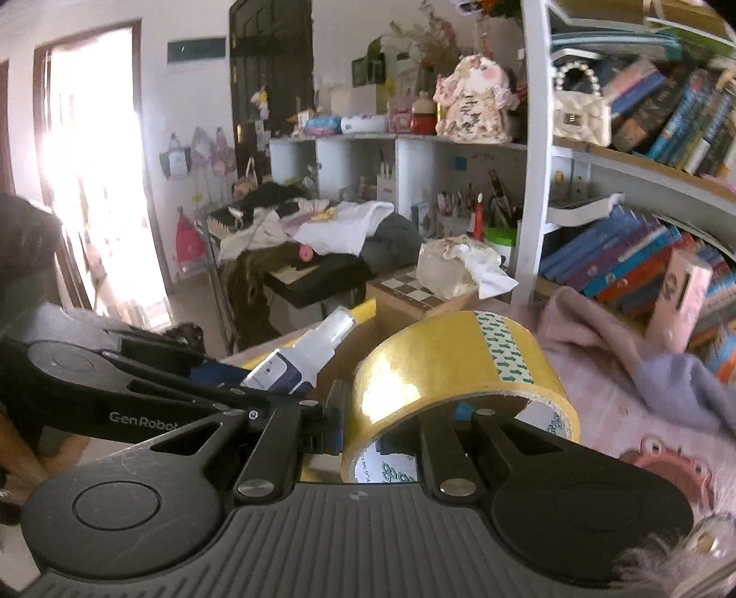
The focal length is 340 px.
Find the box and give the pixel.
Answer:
(363, 309)

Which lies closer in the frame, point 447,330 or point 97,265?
point 447,330

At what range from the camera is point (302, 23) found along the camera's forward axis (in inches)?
49.47

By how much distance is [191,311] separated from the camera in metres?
2.118

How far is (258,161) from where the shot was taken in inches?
81.42

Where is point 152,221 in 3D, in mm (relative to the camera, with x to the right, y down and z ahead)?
(-1503, -628, 2158)

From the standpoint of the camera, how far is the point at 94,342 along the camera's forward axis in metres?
0.130

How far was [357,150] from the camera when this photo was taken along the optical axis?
1177mm

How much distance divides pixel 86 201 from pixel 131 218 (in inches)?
16.54

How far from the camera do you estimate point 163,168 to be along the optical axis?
2.039 meters

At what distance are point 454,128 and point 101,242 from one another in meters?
2.747

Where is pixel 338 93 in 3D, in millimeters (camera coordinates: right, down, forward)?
(-76, -873, 1207)

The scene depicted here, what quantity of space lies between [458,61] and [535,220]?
448 millimetres

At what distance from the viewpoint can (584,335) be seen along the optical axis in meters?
0.445

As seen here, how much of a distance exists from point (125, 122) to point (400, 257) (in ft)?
7.753

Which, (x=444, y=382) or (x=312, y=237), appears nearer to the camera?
(x=444, y=382)

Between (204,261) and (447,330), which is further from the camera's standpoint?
(204,261)

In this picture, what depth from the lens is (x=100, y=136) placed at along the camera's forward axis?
171.5cm
